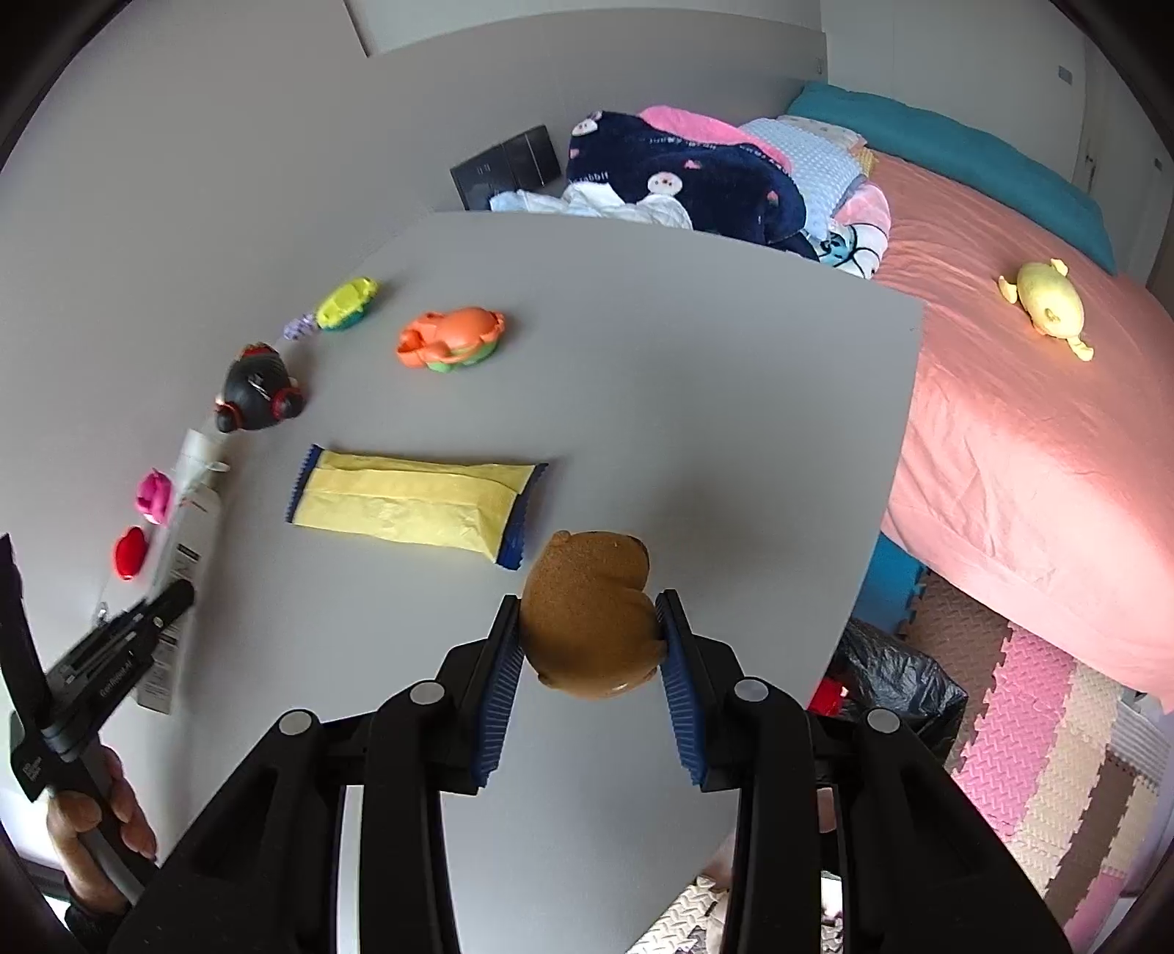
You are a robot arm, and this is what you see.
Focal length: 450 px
Check whether the width of the brown bear-shaped bun is under 2 inches. Yes or no?
Yes

Tell me which of the brown bear-shaped bun and the black trash bag sits nearer to the lens.
brown bear-shaped bun

